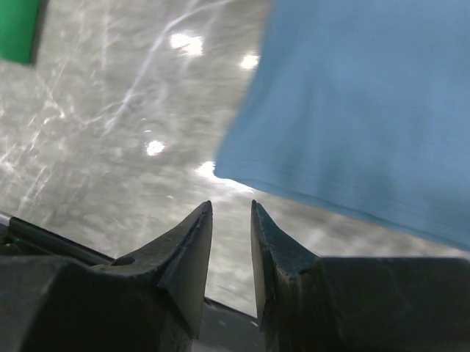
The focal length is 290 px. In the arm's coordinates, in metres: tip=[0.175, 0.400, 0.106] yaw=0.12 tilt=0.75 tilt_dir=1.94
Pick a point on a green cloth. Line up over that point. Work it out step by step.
Green cloth: pixel (18, 14)
Where the gripper would land: (259, 180)
Offset right in the image ≈ -0.195 m
Offset up in the image ≈ 0.133 m
Image right, in the arm's axes = (cos(yaw), sin(yaw)) = (cos(0.12), sin(0.12)) = (0.993, 0.120)
Image up, in the arm's axes = (-sin(yaw), cos(yaw)) = (-0.120, 0.993)
Move = offset right · image right + offset up · image up = -0.195 · (0.993, 0.120) + 0.133 · (-0.120, 0.993) = (-0.210, 0.109) m
New position = tip + move = (0.175, 0.400) + (-0.210, 0.109) = (-0.035, 0.509) m
Length of the move = √((-0.210)² + 0.109²) = 0.237 m
Lined up before the move (within 0.02 m)? 0.237 ≥ 0.02, so no
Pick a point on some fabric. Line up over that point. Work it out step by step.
Fabric: pixel (351, 125)
Where the gripper would land: (259, 180)
Offset right in the image ≈ 0.069 m
Offset up in the image ≈ 0.045 m
Image right, in the arm's axes = (cos(yaw), sin(yaw)) = (cos(0.12), sin(0.12)) = (0.993, 0.120)
Image up, in the arm's axes = (-sin(yaw), cos(yaw)) = (-0.120, 0.993)
Move = offset right · image right + offset up · image up = 0.069 · (0.993, 0.120) + 0.045 · (-0.120, 0.993) = (0.063, 0.053) m
New position = tip + move = (0.175, 0.400) + (0.063, 0.053) = (0.238, 0.453) m
Length of the move = √(0.063² + 0.053²) = 0.082 m
Lined up before the move (within 0.02 m)? 0.082 ≥ 0.02, so no
